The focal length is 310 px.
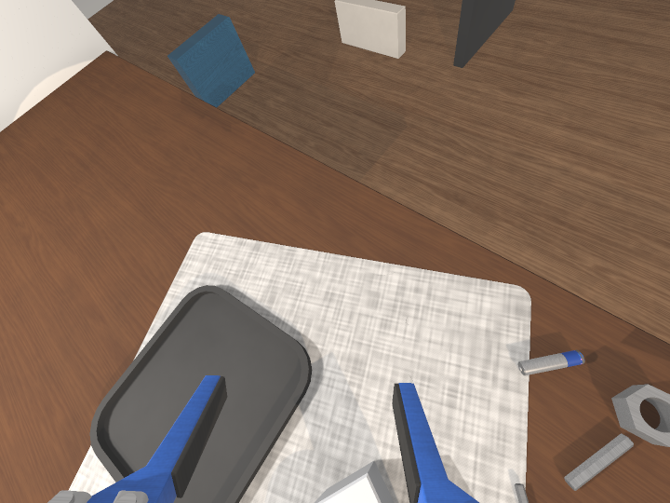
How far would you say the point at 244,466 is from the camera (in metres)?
0.252

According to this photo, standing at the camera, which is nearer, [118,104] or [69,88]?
[118,104]

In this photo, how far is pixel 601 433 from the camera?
0.217 meters

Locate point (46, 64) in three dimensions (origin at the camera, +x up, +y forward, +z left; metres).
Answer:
(0.361, 0.591, 0.557)

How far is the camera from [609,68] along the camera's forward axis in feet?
4.954

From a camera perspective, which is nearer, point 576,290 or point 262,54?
point 576,290

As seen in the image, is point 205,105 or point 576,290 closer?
point 205,105

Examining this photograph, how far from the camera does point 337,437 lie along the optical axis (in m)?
0.250

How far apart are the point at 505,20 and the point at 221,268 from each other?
2334 mm

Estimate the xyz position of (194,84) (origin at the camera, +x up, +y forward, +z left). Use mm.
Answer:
(1016, 1857, 852)

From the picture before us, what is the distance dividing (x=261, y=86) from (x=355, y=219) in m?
2.079

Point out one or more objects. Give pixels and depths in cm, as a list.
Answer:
- tray (175, 373): 29.9 cm
- nut (633, 417): 20.4 cm
- battery (551, 362): 23.2 cm

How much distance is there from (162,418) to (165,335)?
7.8 cm

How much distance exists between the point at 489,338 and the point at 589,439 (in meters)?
0.089

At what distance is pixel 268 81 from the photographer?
2.048 meters

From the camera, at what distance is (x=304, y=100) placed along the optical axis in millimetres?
1888

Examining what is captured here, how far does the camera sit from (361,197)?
347 millimetres

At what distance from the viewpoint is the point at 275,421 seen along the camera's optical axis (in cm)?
25.5
